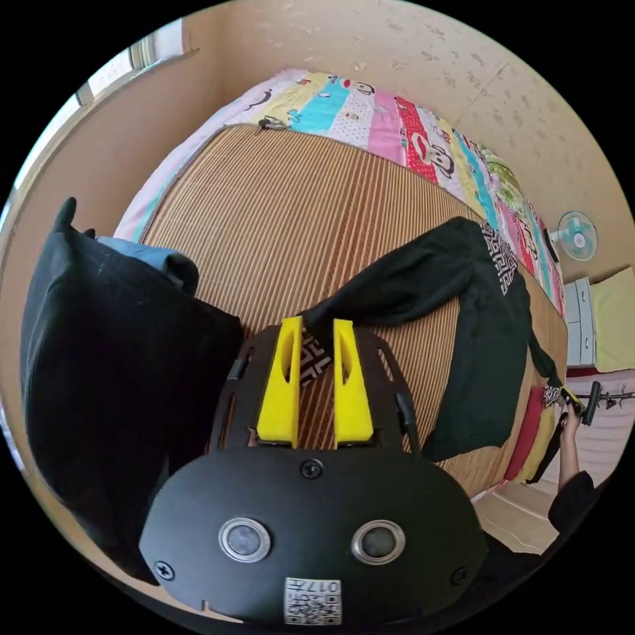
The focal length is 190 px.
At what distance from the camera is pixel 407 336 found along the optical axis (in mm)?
303

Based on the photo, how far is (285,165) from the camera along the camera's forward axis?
297mm

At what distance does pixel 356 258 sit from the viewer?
0.300 meters

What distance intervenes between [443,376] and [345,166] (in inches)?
19.20

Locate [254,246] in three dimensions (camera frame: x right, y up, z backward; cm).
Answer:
(-10.9, 12.6, -27.3)

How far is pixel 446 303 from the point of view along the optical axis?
1.077ft

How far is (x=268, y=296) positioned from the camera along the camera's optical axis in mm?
270

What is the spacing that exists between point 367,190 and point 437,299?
0.864 feet

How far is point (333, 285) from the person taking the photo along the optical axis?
28.8cm

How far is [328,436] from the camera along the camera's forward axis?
262 mm

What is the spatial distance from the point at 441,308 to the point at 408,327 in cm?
9.7

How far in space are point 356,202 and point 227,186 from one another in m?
0.254

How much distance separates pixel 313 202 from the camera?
0.298 meters

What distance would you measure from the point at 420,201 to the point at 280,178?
12.51 inches

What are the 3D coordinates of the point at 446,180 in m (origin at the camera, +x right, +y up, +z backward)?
(0.384, 0.444, -0.389)

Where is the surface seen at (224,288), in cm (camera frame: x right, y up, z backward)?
(-15.0, 5.6, -26.0)

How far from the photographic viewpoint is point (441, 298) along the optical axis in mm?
310

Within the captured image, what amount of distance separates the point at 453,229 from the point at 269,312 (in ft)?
1.486
